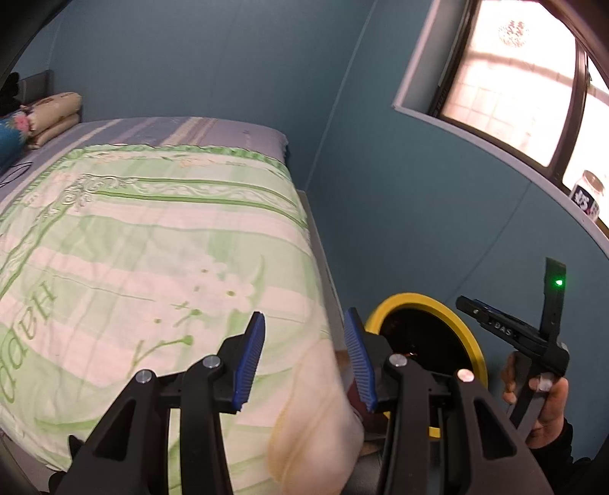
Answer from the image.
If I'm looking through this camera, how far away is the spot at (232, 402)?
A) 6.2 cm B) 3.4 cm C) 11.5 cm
A
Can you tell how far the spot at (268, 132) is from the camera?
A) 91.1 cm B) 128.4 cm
B
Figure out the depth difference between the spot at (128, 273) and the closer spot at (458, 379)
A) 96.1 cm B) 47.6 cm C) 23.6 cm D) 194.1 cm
C
